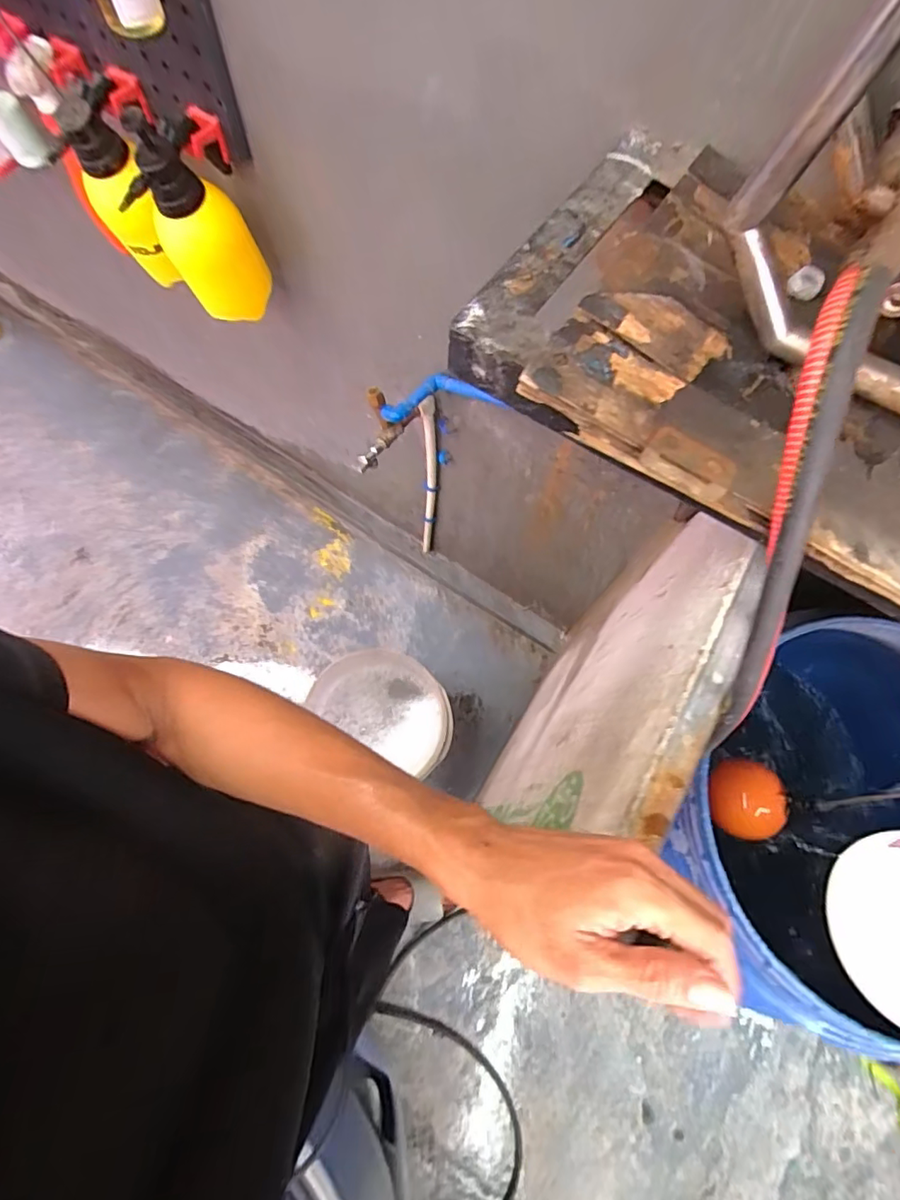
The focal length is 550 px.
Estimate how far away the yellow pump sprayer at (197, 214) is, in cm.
83.4
